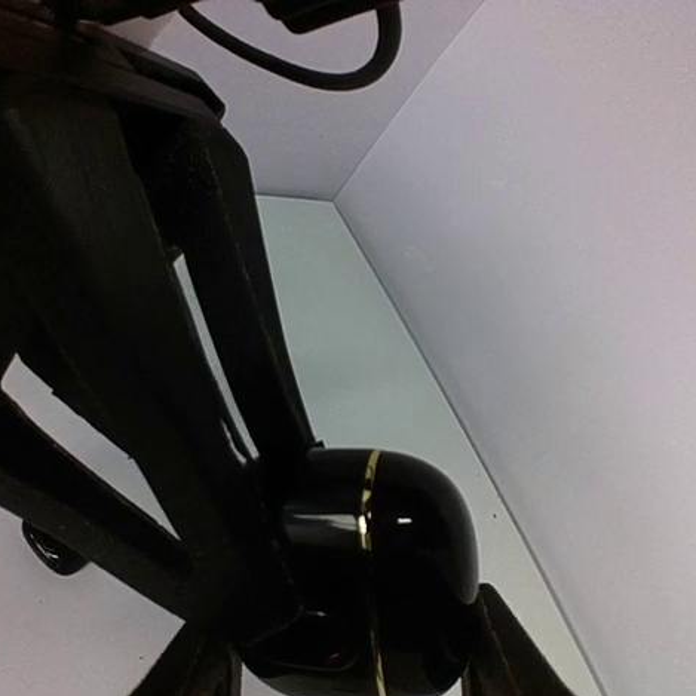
> How far should the fingers shift up or down, in the wrist frame, to be in line with the earbud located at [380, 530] in centimetres? Roughly is fine.
3 cm up in the wrist view.
